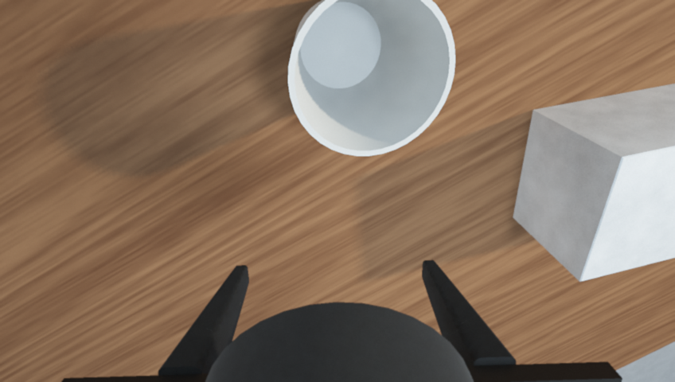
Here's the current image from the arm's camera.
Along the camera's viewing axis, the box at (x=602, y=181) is 25.8 cm out.
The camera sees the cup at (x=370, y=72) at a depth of 26.3 cm.
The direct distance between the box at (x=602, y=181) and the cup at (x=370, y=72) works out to 17.1 cm.
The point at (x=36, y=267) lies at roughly 28.8 cm from the camera.
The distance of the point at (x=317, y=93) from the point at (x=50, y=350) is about 31.9 cm.
